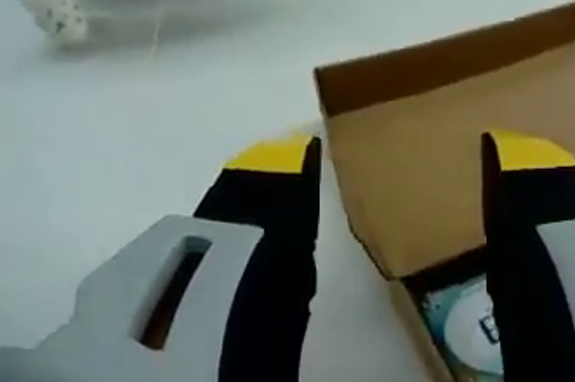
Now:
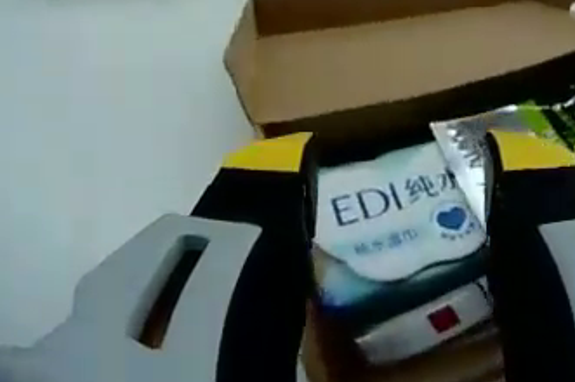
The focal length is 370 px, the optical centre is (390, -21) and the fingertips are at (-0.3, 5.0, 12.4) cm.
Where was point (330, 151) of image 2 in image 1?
[447, 270]
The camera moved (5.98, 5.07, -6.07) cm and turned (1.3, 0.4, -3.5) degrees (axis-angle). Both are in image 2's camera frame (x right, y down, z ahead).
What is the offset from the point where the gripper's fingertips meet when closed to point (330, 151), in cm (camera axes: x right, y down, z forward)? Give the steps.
Match in image 1: (447, 270)
Lens distortion: too large to triangulate
Depth ~ 20.3 cm
Right of the camera ~ -3.6 cm
Down from the camera ~ 10.4 cm
Offset = (right, down, depth) - fingertips = (-3.6, 10.4, 20.3) - (-0.3, 5.0, 12.4) = (-3.3, 5.4, 7.9) cm
If I closed now, would that point be between the fingertips? no
